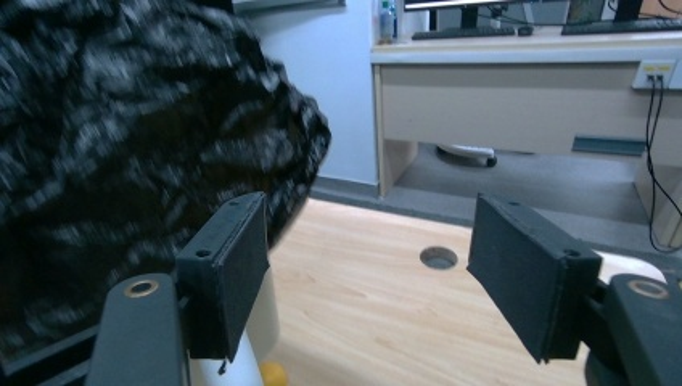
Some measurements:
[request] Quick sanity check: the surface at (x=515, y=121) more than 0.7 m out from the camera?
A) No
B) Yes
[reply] B
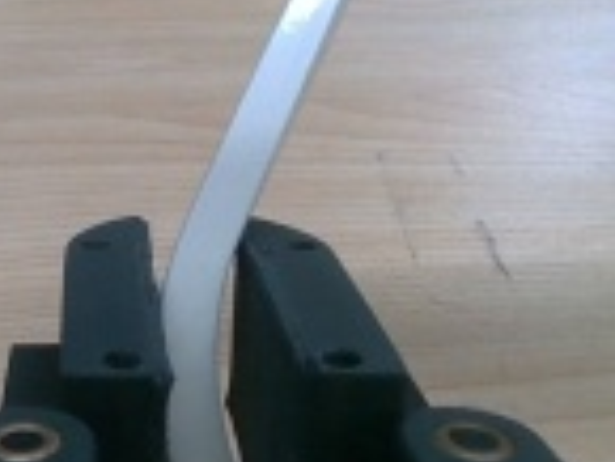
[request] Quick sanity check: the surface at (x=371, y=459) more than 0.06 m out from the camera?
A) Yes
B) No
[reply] A
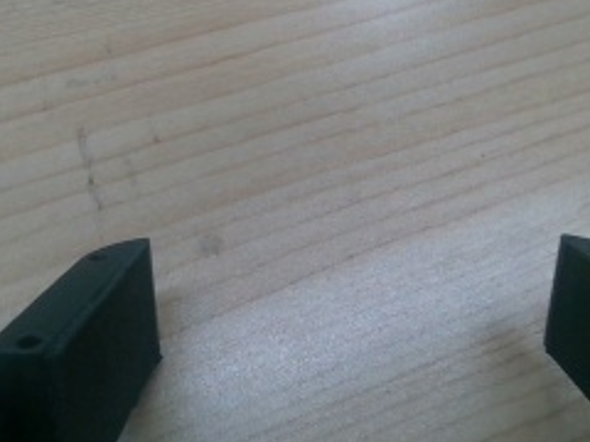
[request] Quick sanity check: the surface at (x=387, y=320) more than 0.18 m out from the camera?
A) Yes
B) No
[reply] B
